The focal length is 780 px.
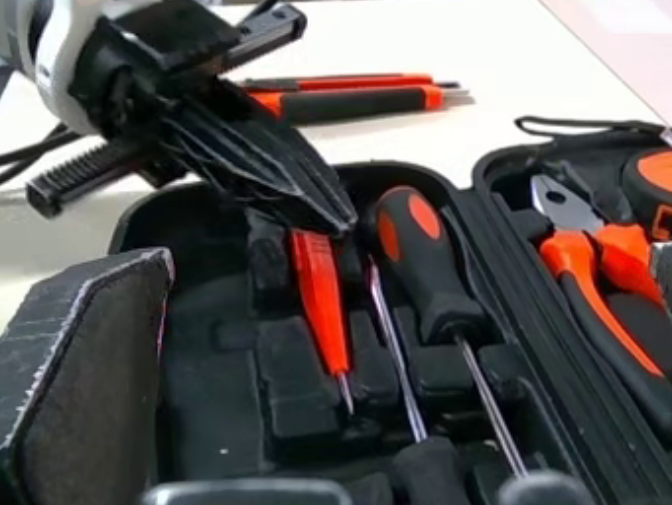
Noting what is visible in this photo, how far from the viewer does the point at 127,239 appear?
0.956 feet

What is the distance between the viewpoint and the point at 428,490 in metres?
0.21

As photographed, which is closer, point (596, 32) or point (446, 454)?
point (446, 454)

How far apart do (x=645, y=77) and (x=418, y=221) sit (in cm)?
29.2

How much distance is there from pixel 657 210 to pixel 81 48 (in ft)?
0.75

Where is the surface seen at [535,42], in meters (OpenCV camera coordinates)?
(0.148, -0.155, 0.566)

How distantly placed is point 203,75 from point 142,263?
188 mm

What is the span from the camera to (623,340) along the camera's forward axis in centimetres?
24.6

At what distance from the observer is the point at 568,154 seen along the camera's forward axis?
35.6 centimetres

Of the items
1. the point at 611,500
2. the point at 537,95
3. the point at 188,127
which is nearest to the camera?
the point at 611,500

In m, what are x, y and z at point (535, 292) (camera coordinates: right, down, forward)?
(0.070, 0.014, 0.270)

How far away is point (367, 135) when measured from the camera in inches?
17.76

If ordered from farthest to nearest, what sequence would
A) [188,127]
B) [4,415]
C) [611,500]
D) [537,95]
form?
[537,95] → [188,127] → [611,500] → [4,415]

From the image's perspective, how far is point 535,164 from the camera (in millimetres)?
352

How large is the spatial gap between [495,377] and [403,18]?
0.43 metres

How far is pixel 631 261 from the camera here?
287 mm

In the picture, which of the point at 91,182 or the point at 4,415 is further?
the point at 91,182

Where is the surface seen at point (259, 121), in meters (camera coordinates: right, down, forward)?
(-0.027, -0.047, 0.281)

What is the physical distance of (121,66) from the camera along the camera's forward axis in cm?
25.7

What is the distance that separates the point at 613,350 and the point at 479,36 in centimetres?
38.6

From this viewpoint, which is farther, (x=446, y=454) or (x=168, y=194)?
(x=168, y=194)

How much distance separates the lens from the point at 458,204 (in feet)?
1.02

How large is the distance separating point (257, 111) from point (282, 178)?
0.03m
